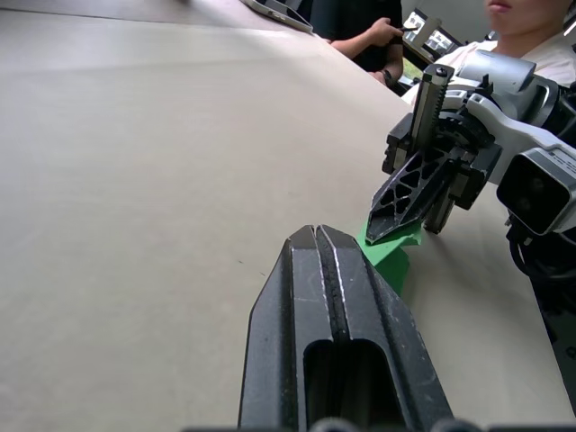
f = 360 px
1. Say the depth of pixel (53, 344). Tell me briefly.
In this image, the depth of pixel (53, 344) is roughly 9.3 cm.
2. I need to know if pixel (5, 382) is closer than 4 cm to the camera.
No.
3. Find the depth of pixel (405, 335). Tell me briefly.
The distance between the lens and pixel (405, 335) is 6.2 cm.
